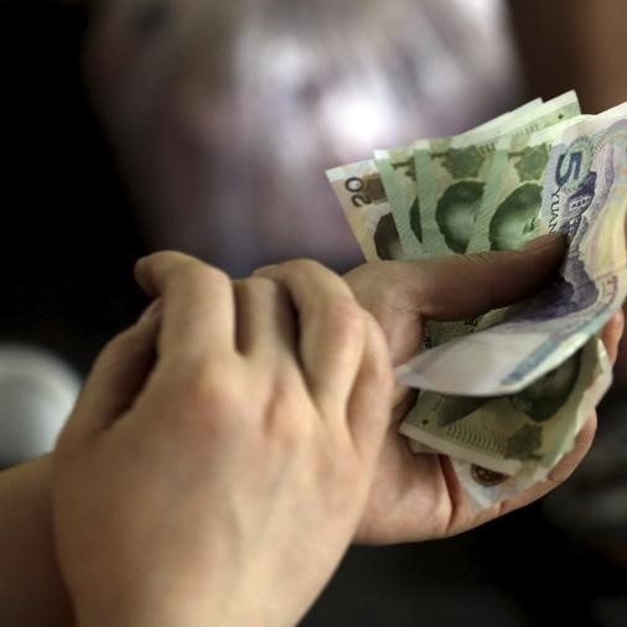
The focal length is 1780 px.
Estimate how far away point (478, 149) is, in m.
0.533
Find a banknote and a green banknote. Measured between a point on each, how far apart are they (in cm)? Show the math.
Banknote: pixel (587, 264), depth ≈ 52.4 cm
Green banknote: pixel (539, 338), depth ≈ 50.3 cm
Difference in the image plane ≈ 2.6 cm
Depth difference = 52.4 - 50.3 = 2.1 cm
Straight-line distance = sqrt(difference in the image plane^2 + depth difference^2) = sqrt(2.6^2 + 2.1^2) = 3.3 cm
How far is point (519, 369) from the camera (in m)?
0.490
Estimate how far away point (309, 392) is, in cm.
46.9
